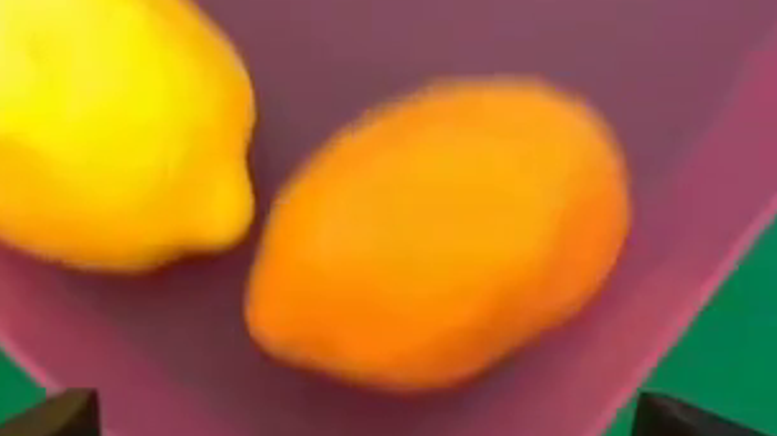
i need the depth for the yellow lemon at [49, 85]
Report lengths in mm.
154 millimeters

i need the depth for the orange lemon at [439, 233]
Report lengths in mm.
153 millimeters

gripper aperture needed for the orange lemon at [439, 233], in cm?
5.6 centimeters

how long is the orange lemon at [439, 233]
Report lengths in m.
0.081 meters

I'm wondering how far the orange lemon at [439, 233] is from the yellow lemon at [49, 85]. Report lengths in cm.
7.8 centimeters

